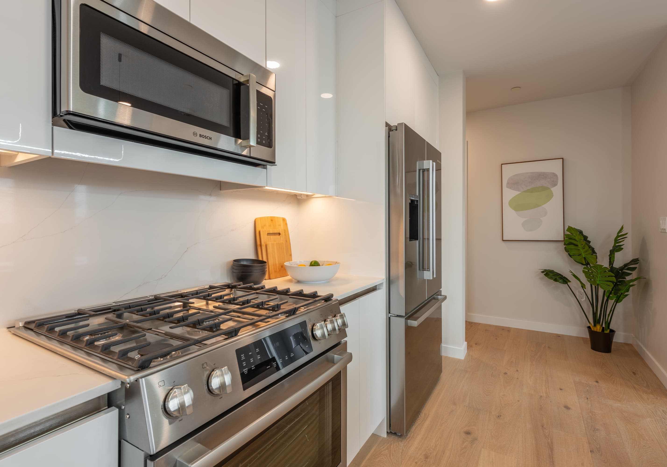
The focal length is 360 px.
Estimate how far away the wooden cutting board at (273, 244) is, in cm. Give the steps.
Edge pixels: (270, 216), (277, 277)
Actual size ~ 33.7 cm
Size in pixels = sqrt((277 - 270)**2 + (277 - 216)**2) = 61 px
Distance from the camera = focal length * actual size / size in pixels = 360 * 33.7 / 61 = 198.9 cm
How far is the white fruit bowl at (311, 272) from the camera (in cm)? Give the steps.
Edge pixels: (284, 265), (340, 265)
Actual size ~ 27.8 cm
Size in pixels = 340 - 284 = 56 px
Distance from the camera = focal length * actual size / size in pixels = 360 * 27.8 / 56 = 178.7 cm
